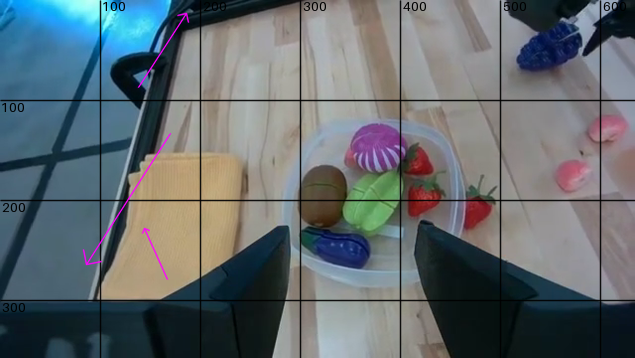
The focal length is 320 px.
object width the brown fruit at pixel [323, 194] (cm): 4.8
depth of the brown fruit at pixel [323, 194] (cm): 31.7
